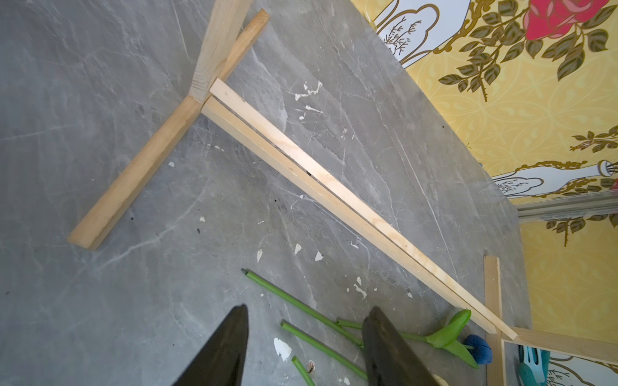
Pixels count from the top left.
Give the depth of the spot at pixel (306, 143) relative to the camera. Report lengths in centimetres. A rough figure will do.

~29cm.

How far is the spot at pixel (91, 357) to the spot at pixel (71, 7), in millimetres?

~236mm.

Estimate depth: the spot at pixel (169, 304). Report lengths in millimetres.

~171mm.

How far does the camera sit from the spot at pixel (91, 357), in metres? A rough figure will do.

~0.14m.

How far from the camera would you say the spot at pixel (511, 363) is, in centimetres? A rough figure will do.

~48cm.

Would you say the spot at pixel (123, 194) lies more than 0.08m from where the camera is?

Yes.

